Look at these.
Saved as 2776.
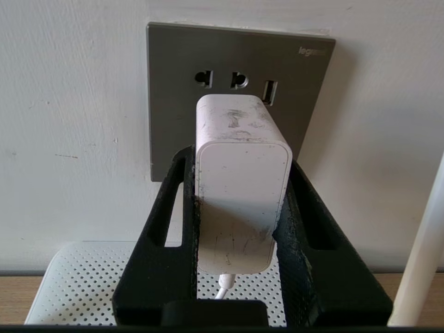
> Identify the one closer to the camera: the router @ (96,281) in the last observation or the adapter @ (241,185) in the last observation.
the adapter
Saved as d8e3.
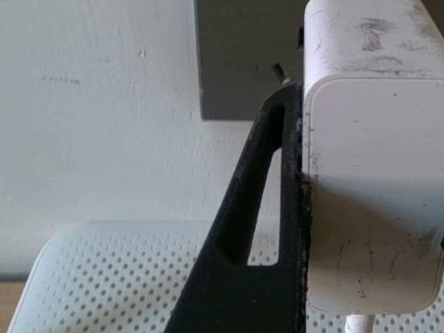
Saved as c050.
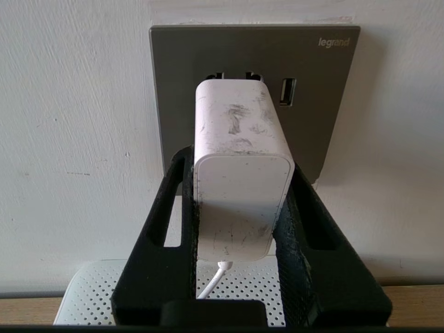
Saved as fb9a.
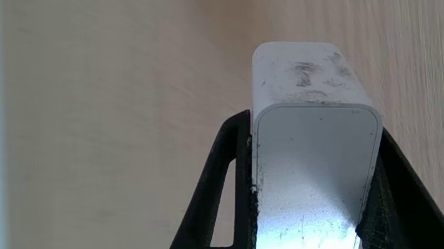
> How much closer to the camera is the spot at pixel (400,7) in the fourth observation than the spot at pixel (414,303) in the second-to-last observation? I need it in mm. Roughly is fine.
39 mm
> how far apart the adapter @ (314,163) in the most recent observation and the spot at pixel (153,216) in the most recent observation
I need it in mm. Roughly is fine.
115 mm
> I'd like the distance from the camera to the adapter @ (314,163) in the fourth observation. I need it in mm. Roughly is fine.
95 mm
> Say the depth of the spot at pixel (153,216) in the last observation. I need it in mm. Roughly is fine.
191 mm
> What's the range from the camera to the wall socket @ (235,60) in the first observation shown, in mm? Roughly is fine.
144 mm
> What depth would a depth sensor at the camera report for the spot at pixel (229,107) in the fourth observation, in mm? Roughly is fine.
191 mm
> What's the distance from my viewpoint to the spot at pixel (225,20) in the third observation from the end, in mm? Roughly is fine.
176 mm
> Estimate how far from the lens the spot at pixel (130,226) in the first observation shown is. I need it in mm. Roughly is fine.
212 mm
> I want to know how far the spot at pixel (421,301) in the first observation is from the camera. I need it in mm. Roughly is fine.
163 mm
